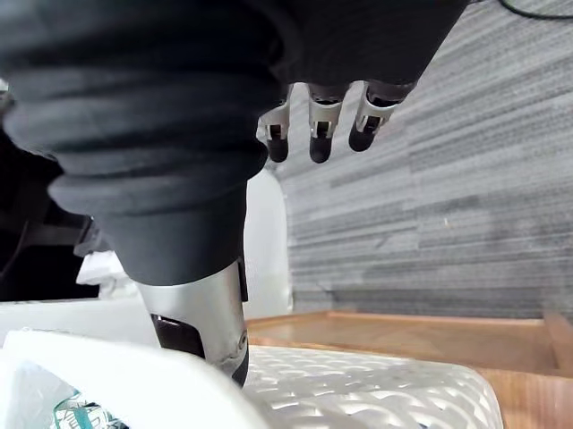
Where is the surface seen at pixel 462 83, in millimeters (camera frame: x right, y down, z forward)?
(375, -289, 555)

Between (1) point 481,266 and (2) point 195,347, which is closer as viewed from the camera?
(2) point 195,347

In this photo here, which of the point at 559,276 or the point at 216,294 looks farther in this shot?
the point at 559,276

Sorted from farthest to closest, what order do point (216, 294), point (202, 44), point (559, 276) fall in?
1. point (559, 276)
2. point (216, 294)
3. point (202, 44)

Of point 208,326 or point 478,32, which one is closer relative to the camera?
point 208,326

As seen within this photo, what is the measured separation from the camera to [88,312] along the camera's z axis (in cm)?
40.4

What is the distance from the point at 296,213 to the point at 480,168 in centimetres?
45.6

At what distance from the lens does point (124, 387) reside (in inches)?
2.65

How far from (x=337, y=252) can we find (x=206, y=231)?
66.6 centimetres

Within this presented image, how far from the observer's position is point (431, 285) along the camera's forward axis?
0.540 m

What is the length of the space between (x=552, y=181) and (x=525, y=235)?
0.312ft

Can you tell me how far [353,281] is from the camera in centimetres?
66.3

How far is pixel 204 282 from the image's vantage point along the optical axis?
0.232ft

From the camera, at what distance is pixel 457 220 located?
1.717 ft

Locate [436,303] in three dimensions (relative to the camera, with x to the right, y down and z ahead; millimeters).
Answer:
(308, 154, 531)

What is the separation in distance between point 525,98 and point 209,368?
66.4 centimetres

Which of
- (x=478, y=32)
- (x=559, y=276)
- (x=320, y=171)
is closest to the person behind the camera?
(x=559, y=276)

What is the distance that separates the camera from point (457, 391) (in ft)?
0.408

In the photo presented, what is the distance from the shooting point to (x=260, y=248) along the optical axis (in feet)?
2.345

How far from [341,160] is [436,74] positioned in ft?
0.896

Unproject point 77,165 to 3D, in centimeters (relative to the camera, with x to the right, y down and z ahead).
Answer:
(-4.1, -1.2, 5.5)

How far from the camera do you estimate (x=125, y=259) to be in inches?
2.77

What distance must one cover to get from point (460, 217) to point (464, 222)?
0.49 inches
